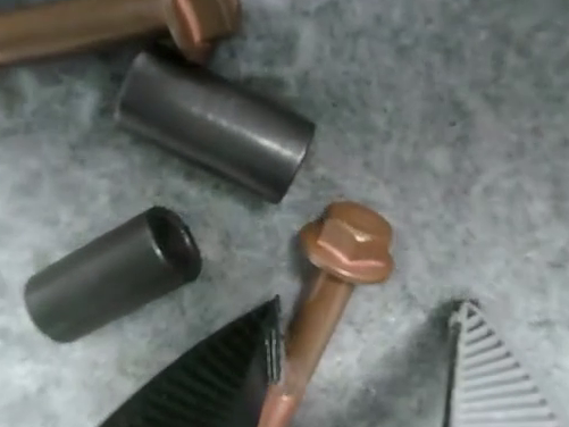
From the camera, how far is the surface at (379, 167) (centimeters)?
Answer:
about 10.7 cm
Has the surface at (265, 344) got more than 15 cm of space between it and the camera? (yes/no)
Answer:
no
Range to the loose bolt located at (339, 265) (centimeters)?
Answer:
about 9.9 cm
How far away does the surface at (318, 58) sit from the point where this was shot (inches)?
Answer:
about 3.9 in
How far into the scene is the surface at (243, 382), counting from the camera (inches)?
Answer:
about 3.8 in
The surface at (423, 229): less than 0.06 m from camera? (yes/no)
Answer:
no
